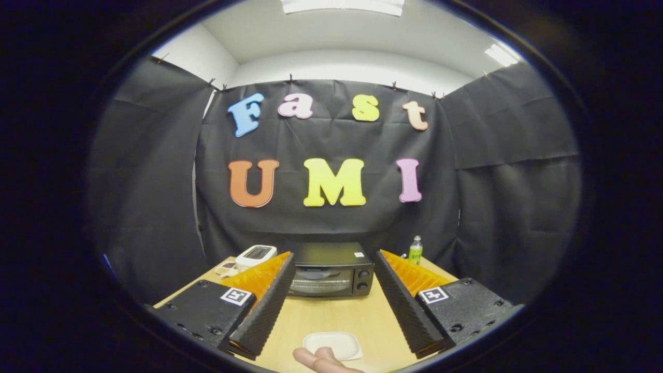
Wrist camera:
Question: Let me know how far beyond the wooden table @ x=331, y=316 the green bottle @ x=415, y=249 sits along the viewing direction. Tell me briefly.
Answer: Approximately 25.2 cm.

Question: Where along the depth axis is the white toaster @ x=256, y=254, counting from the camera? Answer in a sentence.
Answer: I'd say 58.1 cm.

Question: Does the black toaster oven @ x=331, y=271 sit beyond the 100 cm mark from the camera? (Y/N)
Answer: N.

